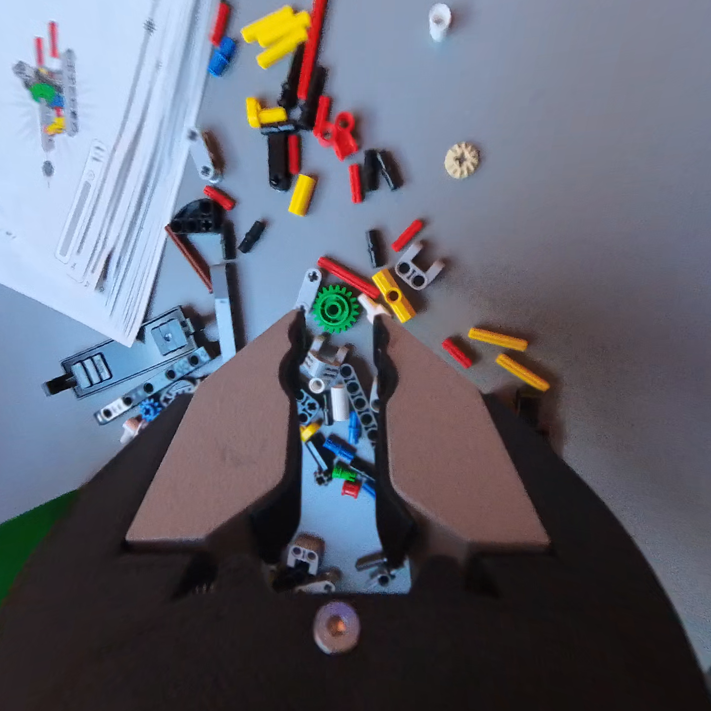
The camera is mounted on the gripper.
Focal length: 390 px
- depth at pixel <280, 256>: 183 mm
- pixel <385, 89> distance to camera: 161 mm
- range pixel <157, 23> to pixel <524, 185>: 171 mm
- pixel <157, 23> distance from viewpoint: 166 mm
- pixel <524, 185> camera distance: 158 mm
- true distance pixel <301, 139> to pixel <280, 256>: 51 mm
- pixel <155, 126> distance from viewpoint: 177 mm
- range to pixel <324, 257>: 176 mm
